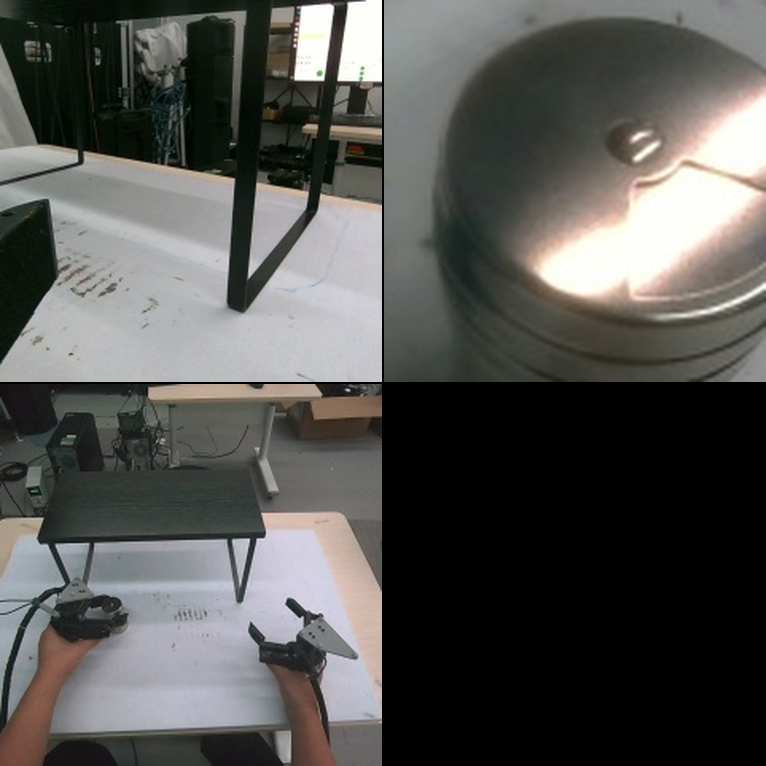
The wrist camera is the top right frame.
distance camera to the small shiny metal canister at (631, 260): 0.070m
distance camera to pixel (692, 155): 0.078m
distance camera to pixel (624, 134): 0.078m
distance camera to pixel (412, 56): 0.192m
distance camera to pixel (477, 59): 0.193m
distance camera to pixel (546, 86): 0.081m
